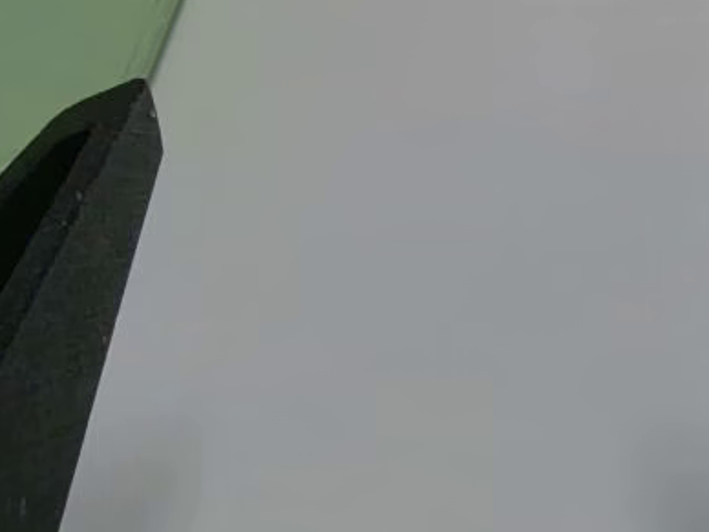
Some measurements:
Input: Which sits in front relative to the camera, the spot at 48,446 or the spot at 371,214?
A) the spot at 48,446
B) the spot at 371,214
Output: A)
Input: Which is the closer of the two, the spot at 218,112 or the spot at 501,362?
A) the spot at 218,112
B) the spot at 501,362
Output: B)
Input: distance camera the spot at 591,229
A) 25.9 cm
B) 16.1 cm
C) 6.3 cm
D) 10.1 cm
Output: A)
